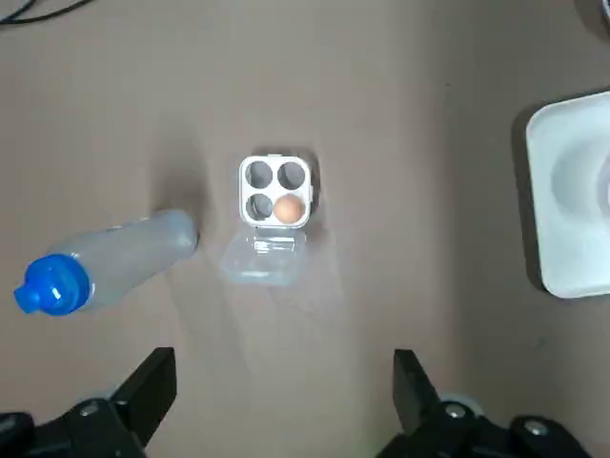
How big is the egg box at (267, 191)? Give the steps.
Actual span ≈ 10.6 cm
Edges: (239, 191), (313, 191)
Span in pixels = 313 − 239 = 74 px
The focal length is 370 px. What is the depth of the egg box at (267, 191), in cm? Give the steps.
Distance from the camera = focal length × actual span / span in pixels = 370 × 10.6 / 74 = 53.0 cm
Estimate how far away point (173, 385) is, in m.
0.140
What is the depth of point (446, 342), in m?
0.568
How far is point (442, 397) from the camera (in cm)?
58.5
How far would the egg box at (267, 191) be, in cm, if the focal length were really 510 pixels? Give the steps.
Distance from the camera = focal length × actual span / span in pixels = 510 × 10.6 / 74 = 73.1 cm
